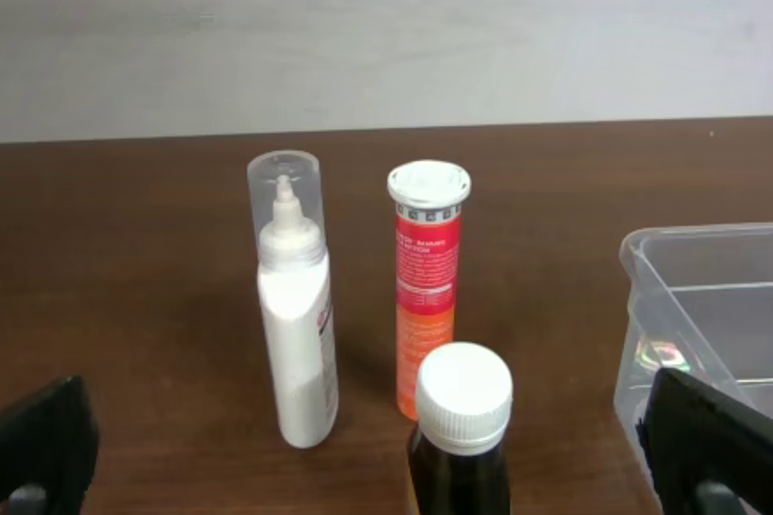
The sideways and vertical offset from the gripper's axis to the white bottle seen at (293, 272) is 3.4cm left and 6.2cm down.
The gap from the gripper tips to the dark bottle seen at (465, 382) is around 8.9cm.
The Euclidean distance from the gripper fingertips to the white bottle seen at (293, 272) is 15.2cm.
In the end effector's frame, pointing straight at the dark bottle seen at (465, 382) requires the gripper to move down.
